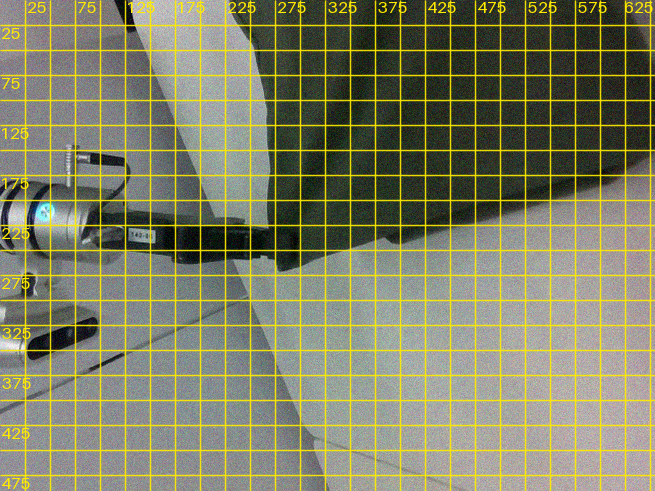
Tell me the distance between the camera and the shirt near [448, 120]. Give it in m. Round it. 0.35 m from the camera.
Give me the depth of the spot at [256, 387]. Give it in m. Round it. Maybe 0.82 m.
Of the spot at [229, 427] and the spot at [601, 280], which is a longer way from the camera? My answer is the spot at [229, 427].
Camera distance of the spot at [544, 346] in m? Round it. Looks like 0.39 m.
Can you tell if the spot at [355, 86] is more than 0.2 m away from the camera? Yes.
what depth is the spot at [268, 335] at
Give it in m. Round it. It's about 0.79 m away.
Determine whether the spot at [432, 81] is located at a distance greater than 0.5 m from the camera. No.
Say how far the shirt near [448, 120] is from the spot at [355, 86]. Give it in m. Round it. Roughly 0.08 m.
